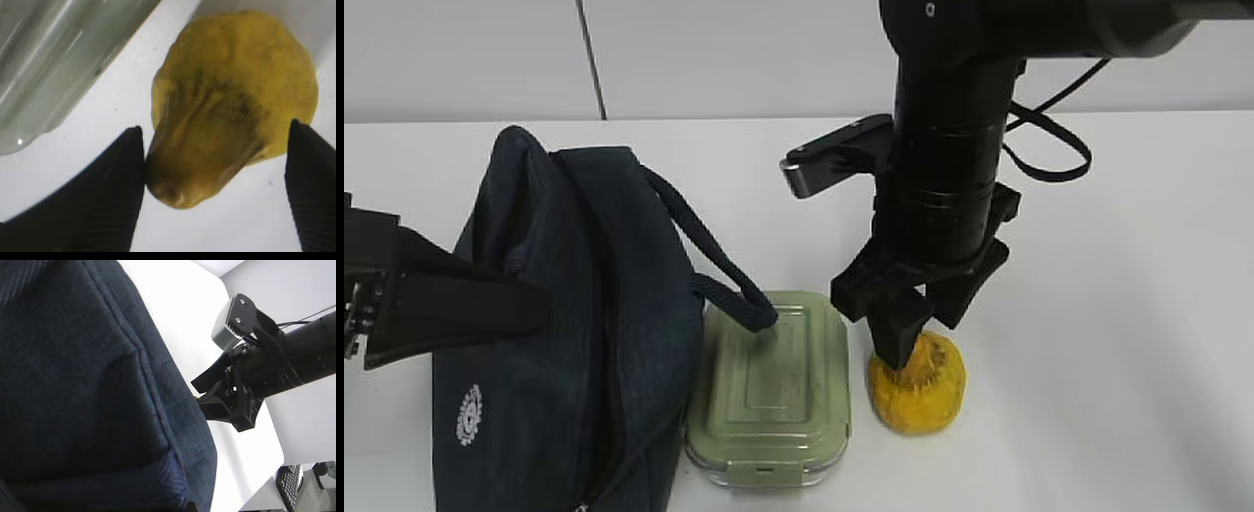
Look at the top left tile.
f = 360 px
To bring the fingertips to the lunch box @ column 63, row 7, the gripper must move 1.9 inches left, 1.8 inches up and 0.7 inches forward.
The picture puts the pear @ column 229, row 105 at a depth of 4.8 inches.
The lateral move that lines the hand up with the pear @ column 229, row 105 is 0.2 inches right.
